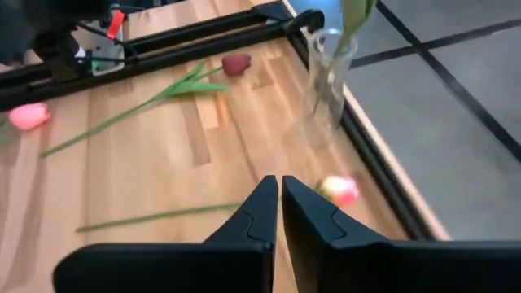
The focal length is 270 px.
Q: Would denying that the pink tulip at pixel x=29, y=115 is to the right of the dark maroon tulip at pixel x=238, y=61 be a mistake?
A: no
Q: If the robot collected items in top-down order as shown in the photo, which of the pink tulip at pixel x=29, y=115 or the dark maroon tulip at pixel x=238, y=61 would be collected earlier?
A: the dark maroon tulip
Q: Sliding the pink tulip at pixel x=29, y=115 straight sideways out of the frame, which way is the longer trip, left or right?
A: right
